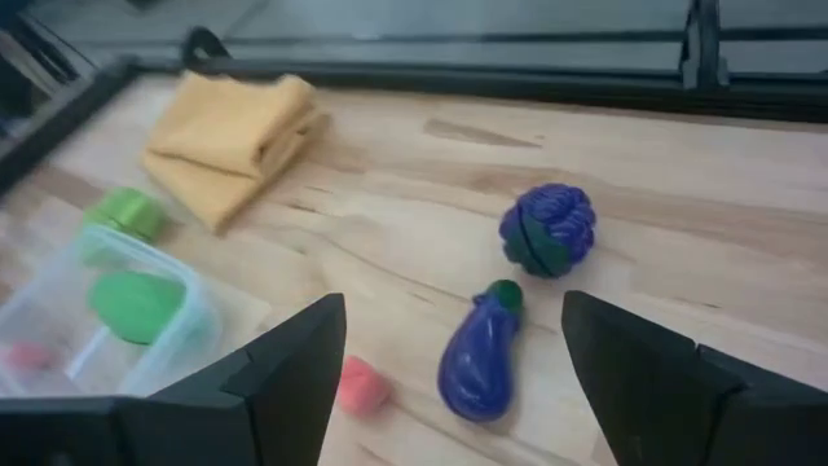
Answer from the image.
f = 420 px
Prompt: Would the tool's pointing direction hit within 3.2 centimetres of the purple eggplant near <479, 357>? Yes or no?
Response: No

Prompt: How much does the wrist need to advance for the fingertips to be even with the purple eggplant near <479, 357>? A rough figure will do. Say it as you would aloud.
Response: Seven centimetres

